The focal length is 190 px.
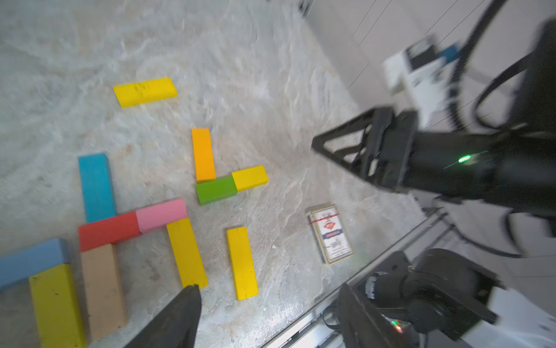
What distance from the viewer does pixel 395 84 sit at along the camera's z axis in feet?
0.688

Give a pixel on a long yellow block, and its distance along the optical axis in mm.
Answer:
(242, 263), 286 mm

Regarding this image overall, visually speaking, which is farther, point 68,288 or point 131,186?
point 131,186

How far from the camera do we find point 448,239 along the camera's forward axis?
0.466 meters

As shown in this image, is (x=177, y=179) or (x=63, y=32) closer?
(x=177, y=179)

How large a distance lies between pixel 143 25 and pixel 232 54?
7.05 inches

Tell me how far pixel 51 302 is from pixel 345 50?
798 millimetres

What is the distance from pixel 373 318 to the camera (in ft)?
0.221

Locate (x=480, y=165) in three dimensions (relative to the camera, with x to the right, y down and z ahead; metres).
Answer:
(0.172, -0.013, 0.159)

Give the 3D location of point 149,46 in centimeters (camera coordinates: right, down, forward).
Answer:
(-23.4, -24.7, 37.7)

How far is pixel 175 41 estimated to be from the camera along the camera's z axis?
15.89 inches

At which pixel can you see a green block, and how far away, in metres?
(216, 190), 0.309 metres

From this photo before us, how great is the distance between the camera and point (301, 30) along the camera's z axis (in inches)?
23.34

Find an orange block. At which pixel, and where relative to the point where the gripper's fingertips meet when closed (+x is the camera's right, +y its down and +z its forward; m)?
(203, 154), offset (-0.112, -0.094, 0.228)

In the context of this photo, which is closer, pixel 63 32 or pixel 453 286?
pixel 453 286

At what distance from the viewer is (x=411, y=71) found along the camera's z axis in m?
0.200

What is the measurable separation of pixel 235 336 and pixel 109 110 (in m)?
0.368

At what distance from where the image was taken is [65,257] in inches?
8.70

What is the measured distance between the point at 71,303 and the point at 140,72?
1.115ft

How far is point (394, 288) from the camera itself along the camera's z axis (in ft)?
0.994
